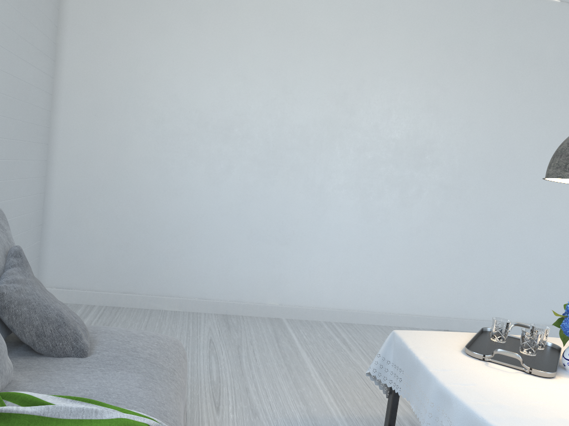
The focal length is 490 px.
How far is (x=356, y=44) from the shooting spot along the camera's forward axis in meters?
4.86

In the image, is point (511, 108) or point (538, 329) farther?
point (511, 108)

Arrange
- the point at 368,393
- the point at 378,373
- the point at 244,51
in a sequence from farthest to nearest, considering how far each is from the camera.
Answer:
the point at 244,51 > the point at 368,393 > the point at 378,373

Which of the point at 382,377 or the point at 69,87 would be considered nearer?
the point at 382,377

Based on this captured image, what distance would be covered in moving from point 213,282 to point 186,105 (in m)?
1.72

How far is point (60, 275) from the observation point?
15.2ft

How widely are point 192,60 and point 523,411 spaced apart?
3970 millimetres

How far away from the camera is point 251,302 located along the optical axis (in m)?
4.98

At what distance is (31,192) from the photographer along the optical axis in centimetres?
415

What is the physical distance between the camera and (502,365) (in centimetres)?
226

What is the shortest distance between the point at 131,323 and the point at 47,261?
1048mm

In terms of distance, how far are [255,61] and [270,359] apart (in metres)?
2.76

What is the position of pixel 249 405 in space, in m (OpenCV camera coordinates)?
(-0.22, 1.15, 3.08)

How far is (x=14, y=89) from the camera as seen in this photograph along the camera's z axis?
3.52 meters

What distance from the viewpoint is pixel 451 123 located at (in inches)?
202

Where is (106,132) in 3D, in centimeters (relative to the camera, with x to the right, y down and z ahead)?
(-164, -83, 455)

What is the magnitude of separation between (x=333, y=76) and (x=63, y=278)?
10.6 ft

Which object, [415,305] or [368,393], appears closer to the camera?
[368,393]

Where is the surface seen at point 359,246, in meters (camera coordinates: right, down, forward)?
(0.78, 0.26, 5.11)

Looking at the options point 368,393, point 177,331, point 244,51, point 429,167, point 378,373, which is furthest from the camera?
point 429,167

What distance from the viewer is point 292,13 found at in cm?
472

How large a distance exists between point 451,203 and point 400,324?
4.61 ft

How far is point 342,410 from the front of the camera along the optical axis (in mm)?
3175
